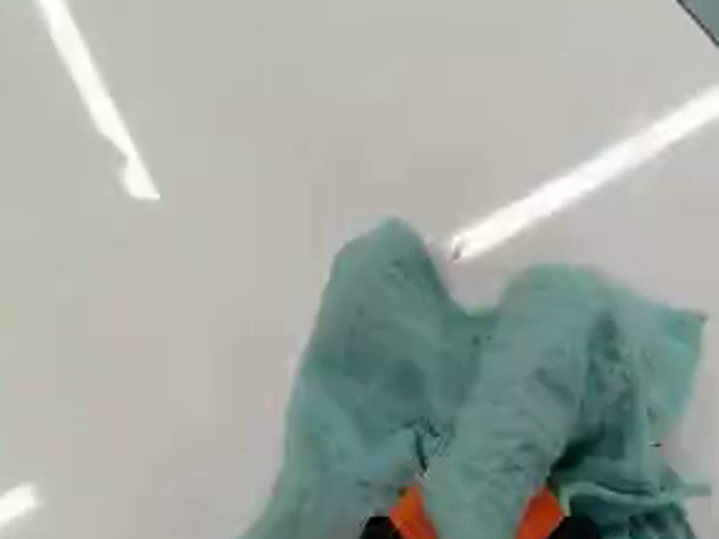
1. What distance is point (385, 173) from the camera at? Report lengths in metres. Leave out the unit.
0.262
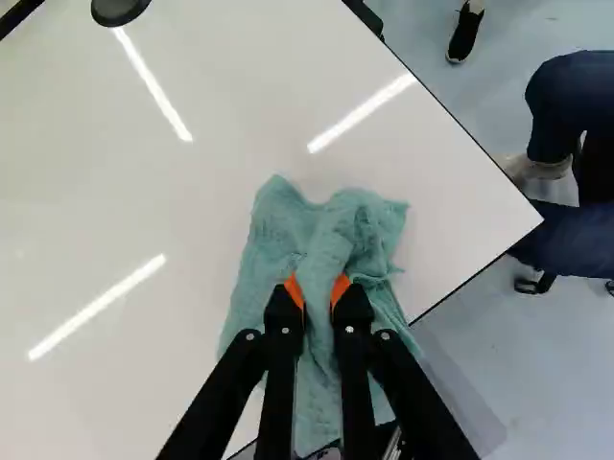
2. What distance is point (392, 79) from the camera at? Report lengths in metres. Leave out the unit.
0.235
